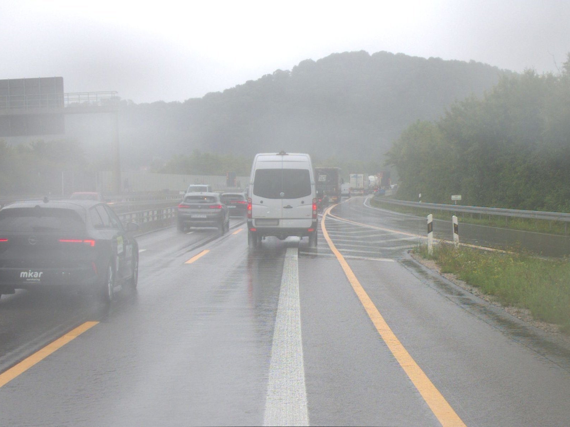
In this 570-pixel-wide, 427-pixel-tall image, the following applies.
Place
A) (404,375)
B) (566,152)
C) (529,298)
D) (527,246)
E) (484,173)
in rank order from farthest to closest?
(484,173), (566,152), (527,246), (529,298), (404,375)

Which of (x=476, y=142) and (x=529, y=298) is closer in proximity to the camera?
(x=529, y=298)

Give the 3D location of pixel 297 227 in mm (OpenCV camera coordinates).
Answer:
(344, 393, 33162)

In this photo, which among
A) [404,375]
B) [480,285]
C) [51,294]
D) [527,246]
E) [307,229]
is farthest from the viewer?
[307,229]

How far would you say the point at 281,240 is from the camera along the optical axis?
33312 millimetres

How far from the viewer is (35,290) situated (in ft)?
50.2

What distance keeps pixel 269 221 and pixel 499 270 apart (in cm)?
1263

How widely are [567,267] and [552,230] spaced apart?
26353mm

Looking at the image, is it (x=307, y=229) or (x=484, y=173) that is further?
(x=484, y=173)

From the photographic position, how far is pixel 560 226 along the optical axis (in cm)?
4885

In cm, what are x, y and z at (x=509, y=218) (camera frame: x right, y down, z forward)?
(1037, 21, 5636)

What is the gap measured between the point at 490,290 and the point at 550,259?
18.2 ft

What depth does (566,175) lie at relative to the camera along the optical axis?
2271 inches

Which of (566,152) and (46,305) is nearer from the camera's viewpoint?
(46,305)

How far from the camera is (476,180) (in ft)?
257

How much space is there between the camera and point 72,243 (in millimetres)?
15394

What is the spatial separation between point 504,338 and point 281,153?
20645 millimetres

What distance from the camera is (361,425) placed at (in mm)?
8090

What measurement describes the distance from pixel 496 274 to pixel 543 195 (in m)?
41.6

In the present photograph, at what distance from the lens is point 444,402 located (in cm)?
901

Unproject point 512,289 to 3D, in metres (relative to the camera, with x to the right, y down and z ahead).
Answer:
(3.37, 1.12, 18.12)

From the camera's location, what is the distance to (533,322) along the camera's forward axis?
48.6 ft

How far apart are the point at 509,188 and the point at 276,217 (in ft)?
132
